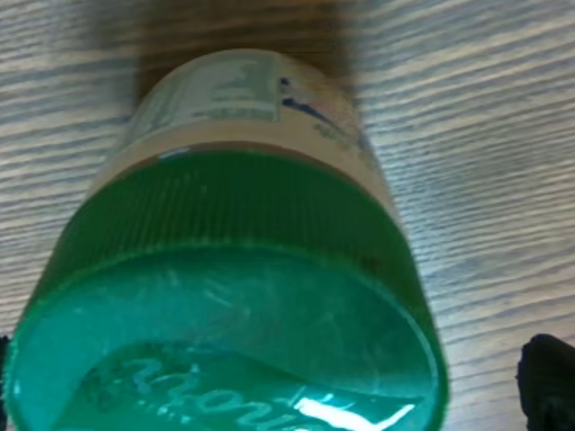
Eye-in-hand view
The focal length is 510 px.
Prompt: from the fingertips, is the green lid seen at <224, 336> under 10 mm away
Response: nope

